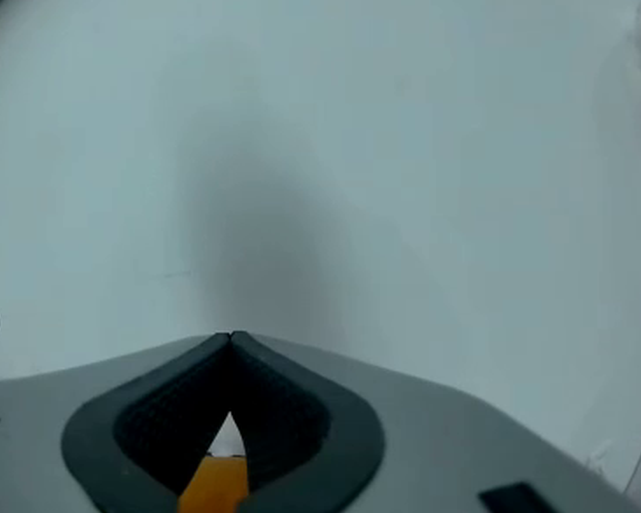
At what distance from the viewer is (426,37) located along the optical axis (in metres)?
0.369

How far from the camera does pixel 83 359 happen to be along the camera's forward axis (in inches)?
17.43

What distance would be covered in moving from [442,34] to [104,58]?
737 millimetres

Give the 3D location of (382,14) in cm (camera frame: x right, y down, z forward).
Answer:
(14.1, -40.8, 36.7)

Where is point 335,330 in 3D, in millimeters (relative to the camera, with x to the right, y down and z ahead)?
(25, 111, 415)

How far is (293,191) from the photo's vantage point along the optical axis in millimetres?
398

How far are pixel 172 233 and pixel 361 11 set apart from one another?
1.734 ft

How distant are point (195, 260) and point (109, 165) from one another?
286 mm

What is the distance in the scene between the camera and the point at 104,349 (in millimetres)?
437

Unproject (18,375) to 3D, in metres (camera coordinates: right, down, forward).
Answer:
(-0.884, 0.442, 0.467)

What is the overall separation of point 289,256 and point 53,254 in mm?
572

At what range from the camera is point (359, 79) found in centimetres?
37.9

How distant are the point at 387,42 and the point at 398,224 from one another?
30.2cm

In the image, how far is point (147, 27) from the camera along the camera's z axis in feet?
1.217

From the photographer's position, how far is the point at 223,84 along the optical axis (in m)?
0.384

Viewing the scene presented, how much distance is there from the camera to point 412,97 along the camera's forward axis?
0.381 meters

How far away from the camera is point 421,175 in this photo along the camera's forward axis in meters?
0.392

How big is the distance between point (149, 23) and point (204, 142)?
369 millimetres
